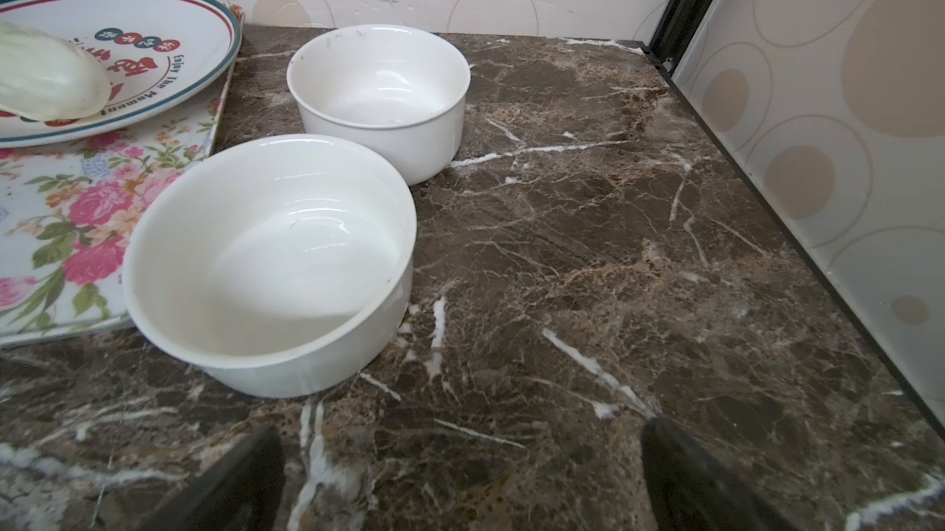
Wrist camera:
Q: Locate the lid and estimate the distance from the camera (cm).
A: This photo doesn't show any lid.
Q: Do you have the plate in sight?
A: yes
